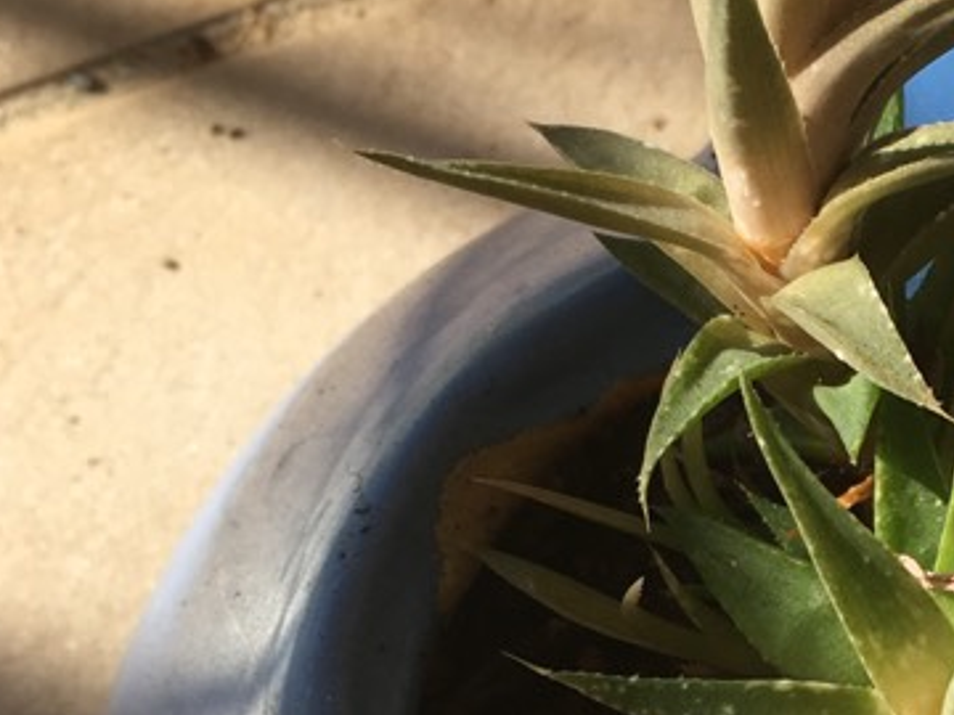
The camera sees the rosette of leaves at pixel (812, 80) at a depth of 0.327 m.
Seen from the camera, the green and white speckled leaf at pixel (610, 213) lies at a depth of 0.328 m.
